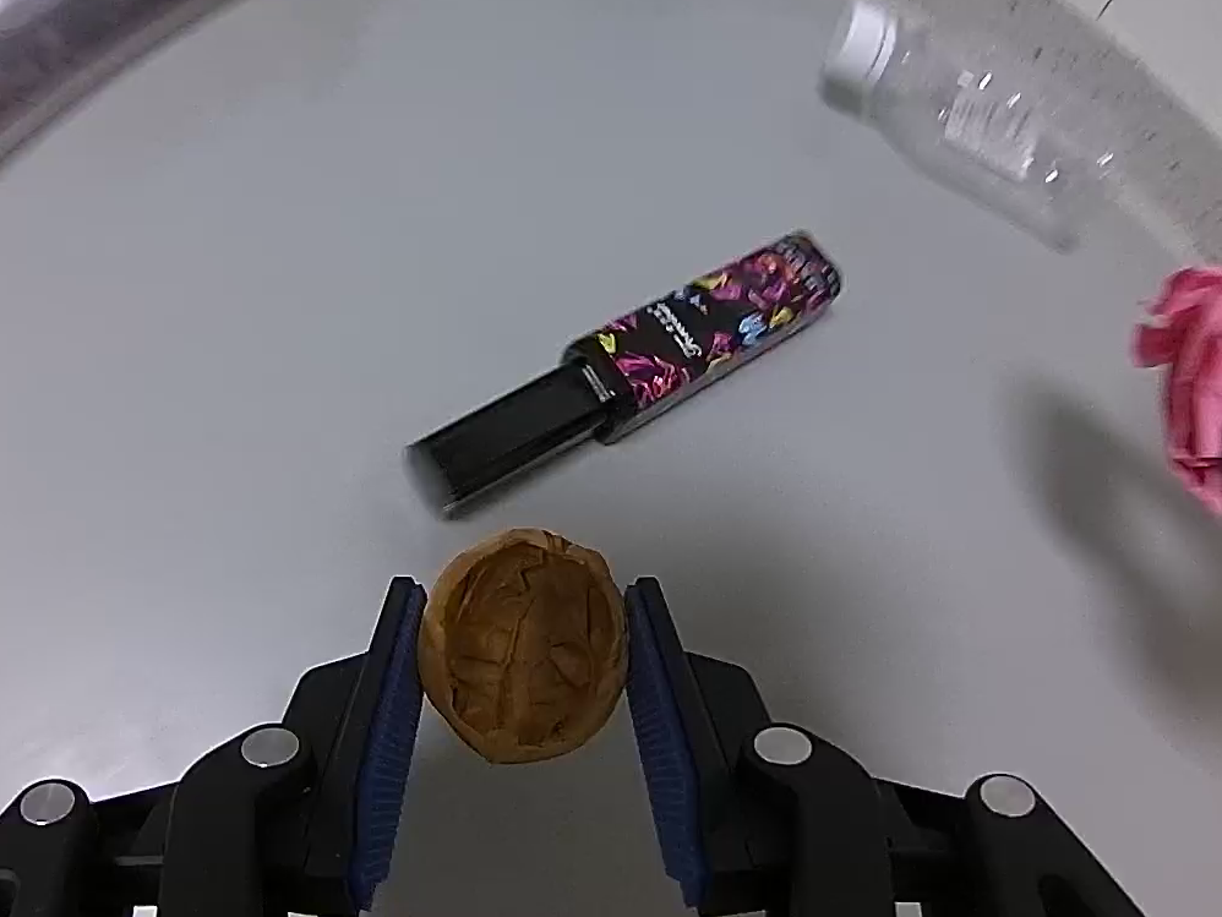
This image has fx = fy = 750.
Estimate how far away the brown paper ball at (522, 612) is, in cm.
11.9
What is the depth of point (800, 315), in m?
0.190
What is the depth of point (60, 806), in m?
0.062
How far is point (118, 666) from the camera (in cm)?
14.4
